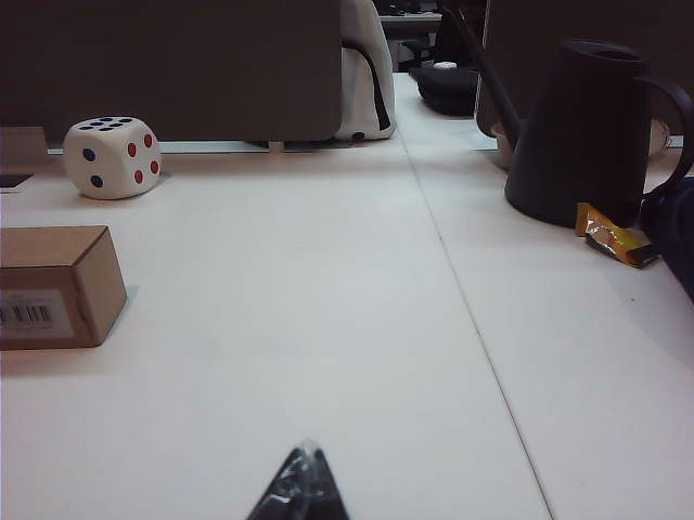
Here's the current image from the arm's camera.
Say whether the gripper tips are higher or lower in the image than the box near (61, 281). The gripper tips are lower in the image.
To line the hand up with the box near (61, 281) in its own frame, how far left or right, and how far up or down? The alignment correction needed for the box near (61, 281) in the tool frame is 7.4 inches left and 4.0 inches down.
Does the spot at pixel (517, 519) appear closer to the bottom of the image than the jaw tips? Yes.
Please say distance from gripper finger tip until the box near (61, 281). Measured at the fingertips, my distance to the box near (61, 281) is 11.7 inches.
